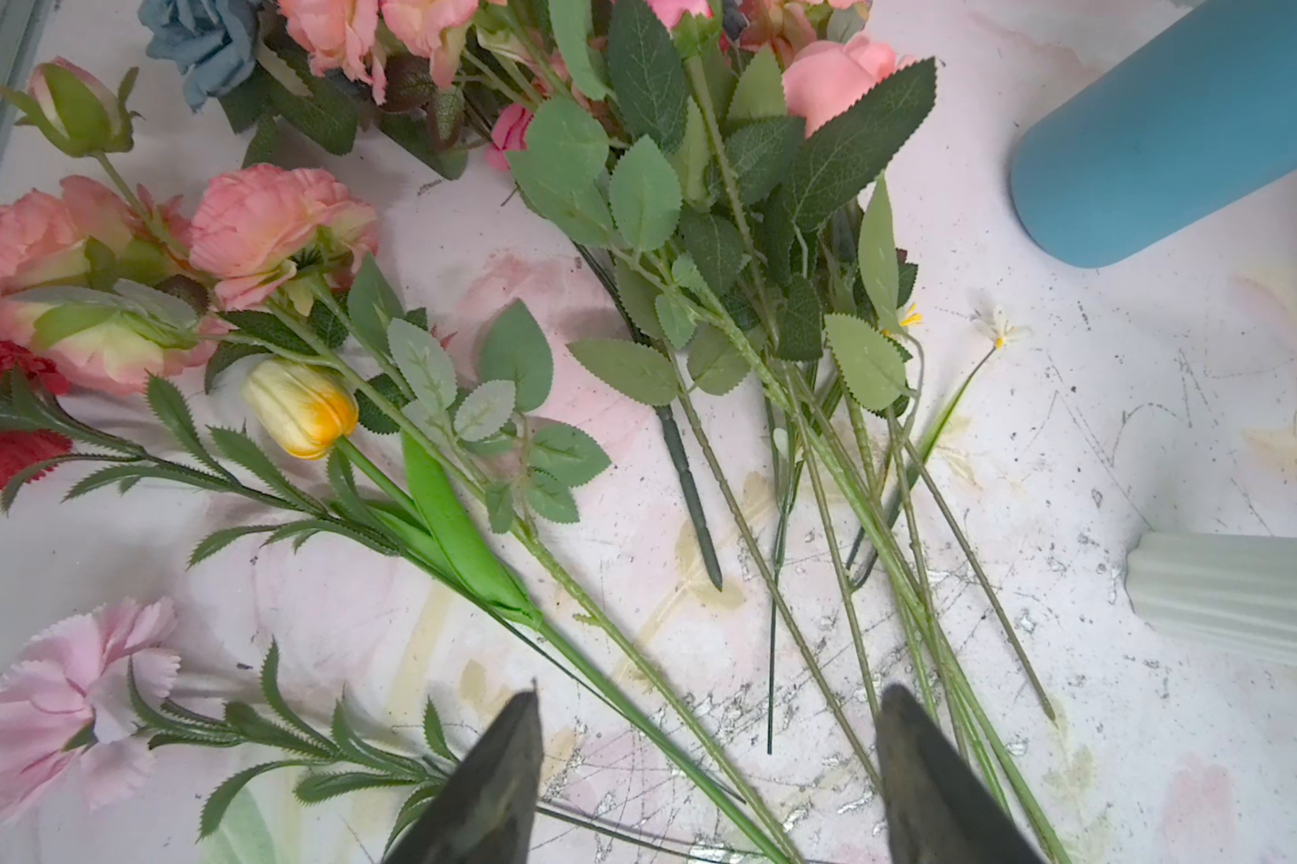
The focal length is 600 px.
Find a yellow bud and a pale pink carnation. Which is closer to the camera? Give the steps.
Yellow bud: at (301, 403), depth ≈ 24.7 cm
Pale pink carnation: at (54, 704), depth ≈ 20.5 cm
Compare the depths: 20.5 < 24.7
Answer: pale pink carnation
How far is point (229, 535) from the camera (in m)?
0.249
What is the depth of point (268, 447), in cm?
26.7
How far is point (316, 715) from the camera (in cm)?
25.7
